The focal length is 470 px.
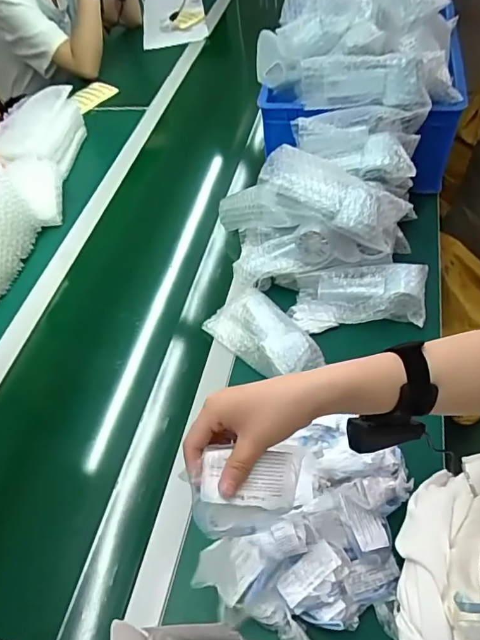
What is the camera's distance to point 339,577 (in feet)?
1.480

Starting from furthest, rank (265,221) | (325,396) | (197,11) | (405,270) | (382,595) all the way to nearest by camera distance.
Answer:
(197,11)
(265,221)
(405,270)
(382,595)
(325,396)

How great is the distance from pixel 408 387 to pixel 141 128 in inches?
43.61

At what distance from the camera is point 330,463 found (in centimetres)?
51.6

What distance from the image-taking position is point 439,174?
0.856 m

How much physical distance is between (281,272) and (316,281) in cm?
5.7

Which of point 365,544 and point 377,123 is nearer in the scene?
point 365,544

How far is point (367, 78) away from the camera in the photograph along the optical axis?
0.760 m

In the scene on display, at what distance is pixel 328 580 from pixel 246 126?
1733mm

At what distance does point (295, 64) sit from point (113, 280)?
1.150m

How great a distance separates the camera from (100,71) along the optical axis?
1469 mm

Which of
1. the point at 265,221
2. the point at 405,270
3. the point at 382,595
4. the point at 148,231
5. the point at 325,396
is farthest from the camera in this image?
the point at 148,231

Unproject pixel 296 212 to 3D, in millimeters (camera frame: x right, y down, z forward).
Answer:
(84, -154, 713)

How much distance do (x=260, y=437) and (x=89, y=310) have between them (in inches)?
61.55

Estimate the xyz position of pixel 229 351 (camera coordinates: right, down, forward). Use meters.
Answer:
(-0.014, 0.050, 0.709)

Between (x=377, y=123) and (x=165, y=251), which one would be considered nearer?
(x=377, y=123)

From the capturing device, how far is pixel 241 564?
46.2cm

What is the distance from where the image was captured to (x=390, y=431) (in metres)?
0.405

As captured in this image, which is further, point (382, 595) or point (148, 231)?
point (148, 231)

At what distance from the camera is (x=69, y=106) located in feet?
3.917

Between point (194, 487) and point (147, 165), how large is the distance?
1363 millimetres

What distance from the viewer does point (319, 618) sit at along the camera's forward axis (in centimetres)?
43.8

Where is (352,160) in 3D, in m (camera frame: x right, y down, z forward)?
(0.173, -0.237, 0.747)
